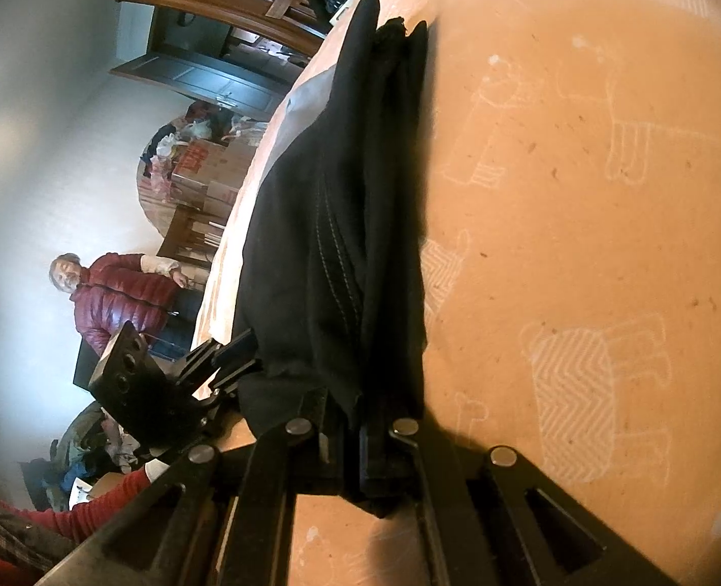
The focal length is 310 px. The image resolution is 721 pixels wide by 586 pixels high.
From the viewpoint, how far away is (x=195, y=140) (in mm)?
1813

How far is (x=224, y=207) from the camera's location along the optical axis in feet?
6.21

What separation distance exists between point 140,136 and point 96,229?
845 mm

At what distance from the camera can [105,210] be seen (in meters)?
1.63

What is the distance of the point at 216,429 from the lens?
22.8 cm

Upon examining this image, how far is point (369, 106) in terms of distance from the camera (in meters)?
0.12

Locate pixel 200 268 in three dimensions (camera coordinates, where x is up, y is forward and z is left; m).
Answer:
(0.164, 1.938, 1.106)

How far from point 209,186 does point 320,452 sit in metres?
2.09

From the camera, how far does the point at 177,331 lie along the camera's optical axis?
3.995 feet

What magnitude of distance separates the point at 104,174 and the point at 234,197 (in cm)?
117.1

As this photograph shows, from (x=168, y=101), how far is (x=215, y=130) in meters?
0.66

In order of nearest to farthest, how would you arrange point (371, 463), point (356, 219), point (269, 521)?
1. point (269, 521)
2. point (371, 463)
3. point (356, 219)

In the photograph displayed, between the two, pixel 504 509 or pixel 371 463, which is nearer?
pixel 504 509

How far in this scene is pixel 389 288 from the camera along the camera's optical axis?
0.364ft

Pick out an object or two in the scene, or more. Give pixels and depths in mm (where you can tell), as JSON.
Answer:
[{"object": "bunched black garment", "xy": [321, 221]}, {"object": "red jacket", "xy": [117, 292], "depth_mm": 1058}]

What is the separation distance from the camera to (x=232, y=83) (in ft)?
7.22

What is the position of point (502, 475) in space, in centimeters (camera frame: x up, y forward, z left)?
(-4.3, 5.7, -3.3)

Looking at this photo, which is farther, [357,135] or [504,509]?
[357,135]
